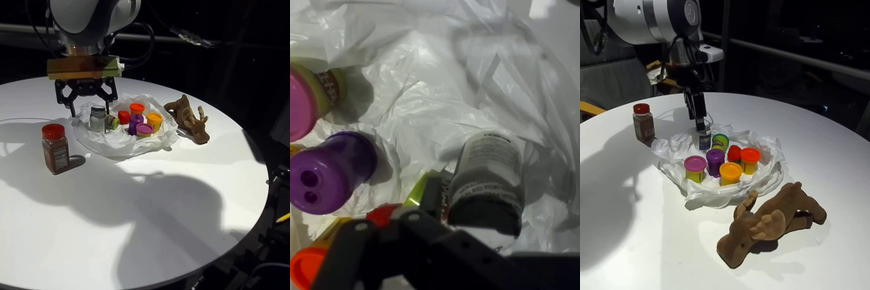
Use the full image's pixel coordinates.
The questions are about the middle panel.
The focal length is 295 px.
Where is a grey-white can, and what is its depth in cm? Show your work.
Location: (488, 165)
Edges: (449, 189), (523, 191)
Size in pixels = √((523 - 449)² + (191 - 189)²) = 74 px
Physical size ≈ 4.1 cm
Distance from the camera = focal length · physical size / size in pixels = 295 · 4.1 / 74 = 16.3 cm
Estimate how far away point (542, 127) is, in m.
0.19
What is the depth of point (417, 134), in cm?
22.7
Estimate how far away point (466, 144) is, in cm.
21.5
